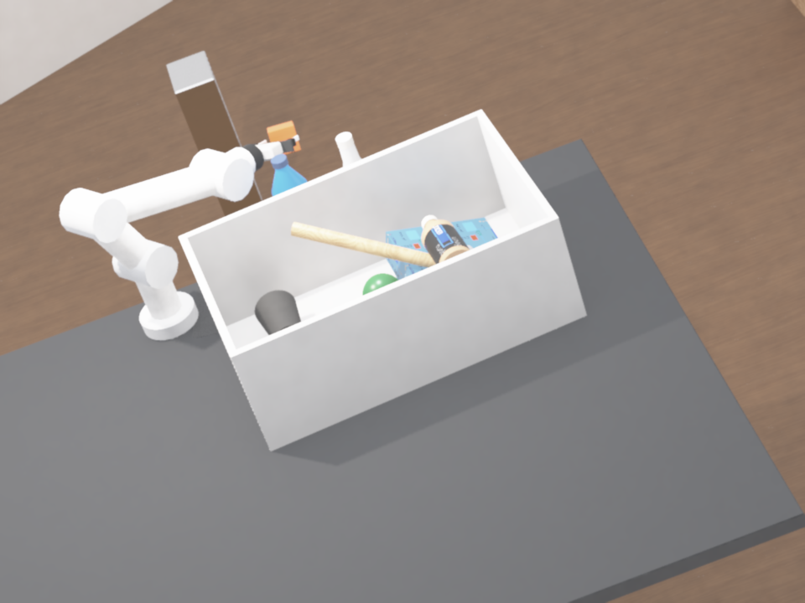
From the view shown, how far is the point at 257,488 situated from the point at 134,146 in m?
2.938

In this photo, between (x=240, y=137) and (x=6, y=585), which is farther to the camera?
(x=240, y=137)

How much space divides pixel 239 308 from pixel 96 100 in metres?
2.837

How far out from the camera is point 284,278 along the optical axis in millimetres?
4133

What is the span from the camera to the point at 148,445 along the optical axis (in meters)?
3.947

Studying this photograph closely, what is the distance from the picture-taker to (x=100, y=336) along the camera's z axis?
4244 millimetres

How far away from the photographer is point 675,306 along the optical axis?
3848 mm

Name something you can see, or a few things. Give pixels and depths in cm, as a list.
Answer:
- cup (277, 311): 402.0 cm

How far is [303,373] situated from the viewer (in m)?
3.776

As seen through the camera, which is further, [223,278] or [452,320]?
[223,278]

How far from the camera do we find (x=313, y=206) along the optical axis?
13.345 feet

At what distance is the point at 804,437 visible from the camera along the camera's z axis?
191.50 inches

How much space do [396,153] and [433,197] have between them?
0.128 m

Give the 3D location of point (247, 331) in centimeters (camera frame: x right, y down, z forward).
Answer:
(-28.6, 5.5, 412.2)

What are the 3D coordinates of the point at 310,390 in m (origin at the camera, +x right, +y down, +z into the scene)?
(-0.157, 0.152, 3.799)

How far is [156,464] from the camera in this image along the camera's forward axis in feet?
12.801

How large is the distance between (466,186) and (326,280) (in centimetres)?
31.6
